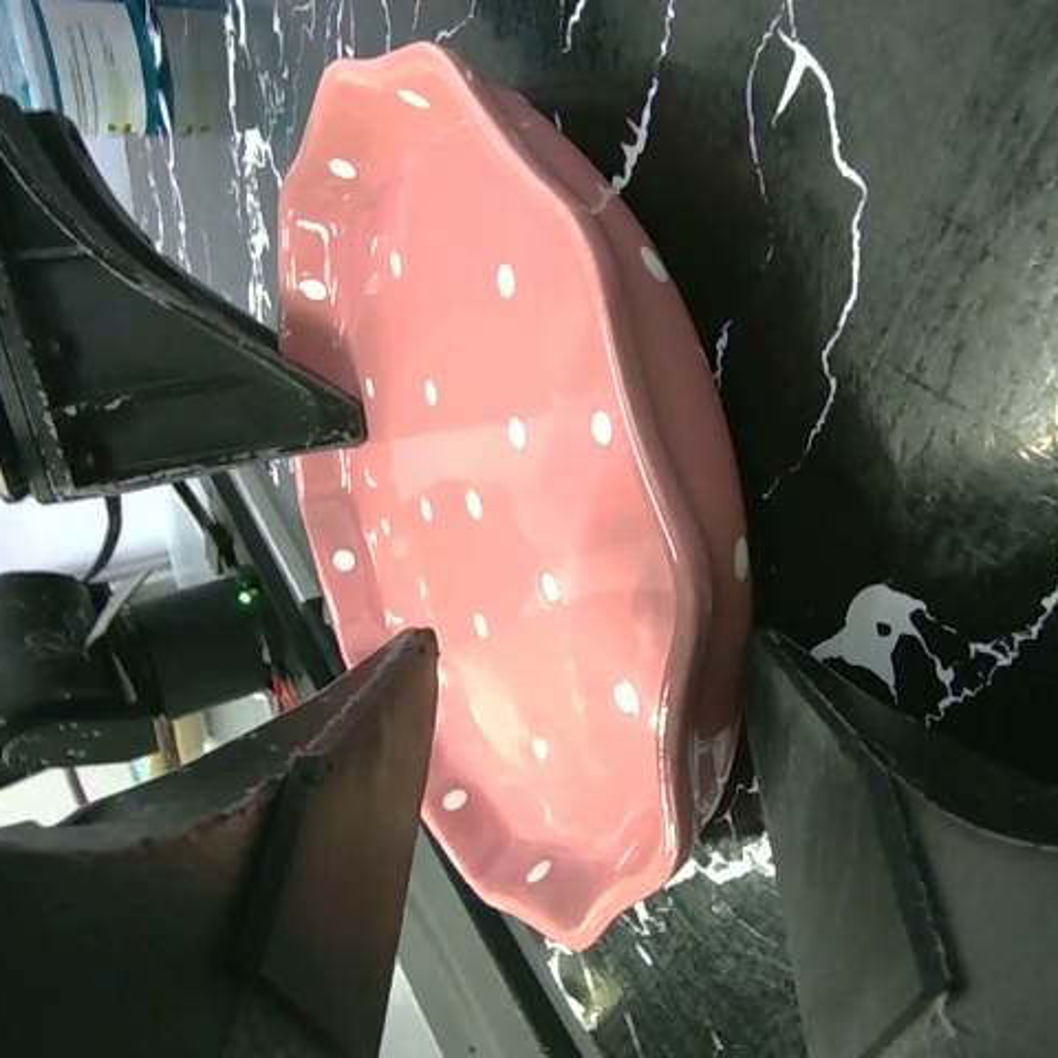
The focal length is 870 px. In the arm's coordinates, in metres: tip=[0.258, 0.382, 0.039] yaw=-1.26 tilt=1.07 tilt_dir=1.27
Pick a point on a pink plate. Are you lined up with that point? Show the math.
Pink plate: at (536, 505)
Going straight down, the gripper lands at: (664, 626)
Error right in the image ≈ -0.041 m
Error up in the image ≈ 0.012 m
Image right, in the arm's axes = (cos(yaw), sin(yaw)) = (cos(-1.26), sin(-1.26)) = (0.306, -0.952)
Image up, in the arm's axes = (-sin(yaw), cos(yaw)) = (0.952, 0.306)
Move = error right × image right + error up × image up = -0.041 × (0.306, -0.952) + 0.012 × (0.952, 0.306) = (-0.001, 0.043) m
Target = tip + move = (0.258, 0.382) + (-0.001, 0.043) = (0.257, 0.425) m
Distance to move = √((-0.001)² + 0.043²) = 0.043 m
Lined up (within 0.02 m)? 0.043 ≥ 0.02, so no
